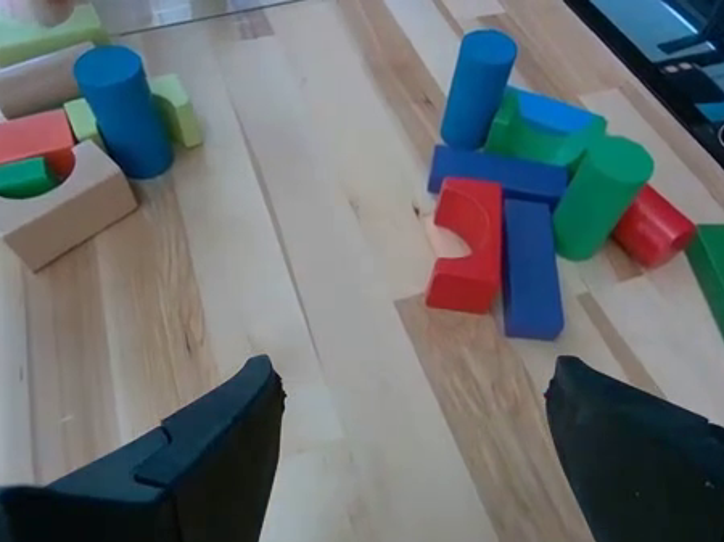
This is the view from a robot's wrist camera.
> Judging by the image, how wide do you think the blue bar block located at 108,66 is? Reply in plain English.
Around 1 inch, I'd say.
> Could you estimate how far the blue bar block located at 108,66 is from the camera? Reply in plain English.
Looks like 9 inches.
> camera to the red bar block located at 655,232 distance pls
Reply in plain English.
10 inches.
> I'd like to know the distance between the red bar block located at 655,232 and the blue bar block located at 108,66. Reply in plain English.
The distance is about 11 inches.
